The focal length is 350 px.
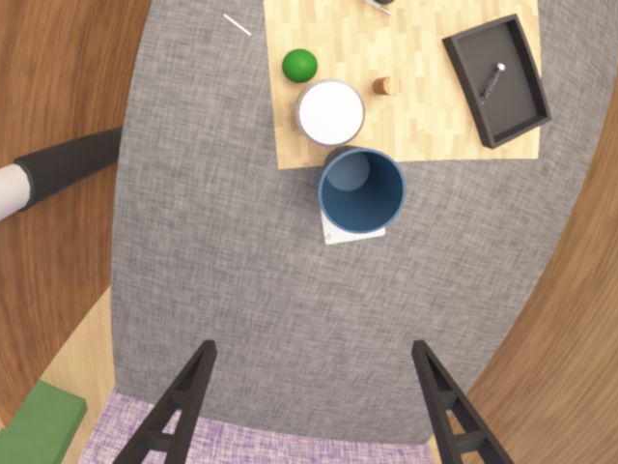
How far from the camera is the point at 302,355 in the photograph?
0.576 m

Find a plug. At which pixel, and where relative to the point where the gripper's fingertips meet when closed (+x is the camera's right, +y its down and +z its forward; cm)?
[376,6], offset (8.2, -32.0, 24.7)

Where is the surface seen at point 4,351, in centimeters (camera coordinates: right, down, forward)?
(-54.6, 21.5, 43.4)

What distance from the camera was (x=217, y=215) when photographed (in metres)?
0.474

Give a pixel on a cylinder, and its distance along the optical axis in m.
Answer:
(387,86), 0.360 m

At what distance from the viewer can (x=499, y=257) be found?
52.0 centimetres

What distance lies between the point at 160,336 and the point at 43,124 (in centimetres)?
42.3

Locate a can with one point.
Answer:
(330,112)

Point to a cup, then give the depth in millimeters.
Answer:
(360, 188), 453 millimeters

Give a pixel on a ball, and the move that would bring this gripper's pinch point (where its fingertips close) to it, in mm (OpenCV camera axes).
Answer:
(299, 66), offset (-12, -227, 244)

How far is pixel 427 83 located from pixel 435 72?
0.065 ft

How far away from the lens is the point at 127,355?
57.0 cm

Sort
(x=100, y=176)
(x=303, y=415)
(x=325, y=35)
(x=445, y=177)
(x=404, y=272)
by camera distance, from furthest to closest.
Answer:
1. (x=100, y=176)
2. (x=303, y=415)
3. (x=404, y=272)
4. (x=445, y=177)
5. (x=325, y=35)

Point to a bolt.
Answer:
[491,81]

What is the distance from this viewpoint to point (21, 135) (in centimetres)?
40.3

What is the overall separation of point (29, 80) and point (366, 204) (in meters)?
0.532

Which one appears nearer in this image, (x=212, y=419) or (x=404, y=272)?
(x=404, y=272)

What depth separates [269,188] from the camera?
46.2 cm

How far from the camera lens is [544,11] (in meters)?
0.367

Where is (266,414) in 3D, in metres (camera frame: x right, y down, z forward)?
(-0.084, 0.367, 0.637)

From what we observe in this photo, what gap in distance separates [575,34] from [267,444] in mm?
940

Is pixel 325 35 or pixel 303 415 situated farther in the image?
pixel 303 415

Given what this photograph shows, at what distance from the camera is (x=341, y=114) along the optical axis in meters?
0.310
